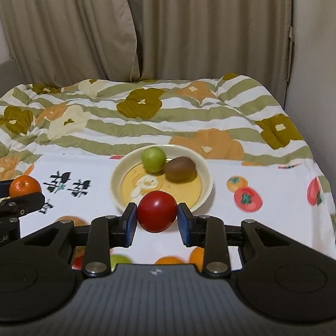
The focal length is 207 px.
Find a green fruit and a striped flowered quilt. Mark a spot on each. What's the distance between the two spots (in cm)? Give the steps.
Green fruit: pixel (154, 159), depth ≈ 41.7 cm
Striped flowered quilt: pixel (125, 113), depth ≈ 102.4 cm
Difference across the image ≈ 27.6 cm
Depth difference = 102.4 - 41.7 = 60.7 cm
Straight-line distance = √(difference across the image² + depth difference²) = √(27.6² + 60.7²) = 66.7 cm
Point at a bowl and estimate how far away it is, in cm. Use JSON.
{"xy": [116, 179], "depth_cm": 41.0}
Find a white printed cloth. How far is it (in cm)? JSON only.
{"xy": [277, 210], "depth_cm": 33.7}
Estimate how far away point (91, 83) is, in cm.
132.2
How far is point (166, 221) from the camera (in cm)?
13.2
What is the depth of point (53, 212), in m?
0.381
